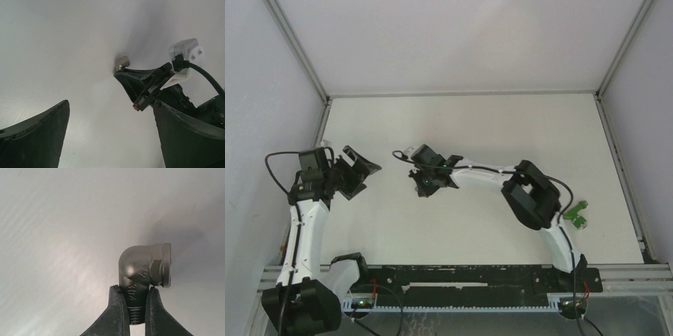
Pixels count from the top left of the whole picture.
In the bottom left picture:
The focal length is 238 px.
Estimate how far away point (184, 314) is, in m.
0.16
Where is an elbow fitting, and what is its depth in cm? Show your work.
Pixel: (147, 265)
Endpoints: (119, 284), (170, 282)
Size in pixels = √((170 − 119)² + (284 − 282)²) = 51 px
Real size ≈ 2.8 cm
Depth = focal length × real size / size in pixels = 238 × 2.8 / 51 = 13.1 cm
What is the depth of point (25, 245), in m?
0.17
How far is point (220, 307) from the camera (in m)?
0.16
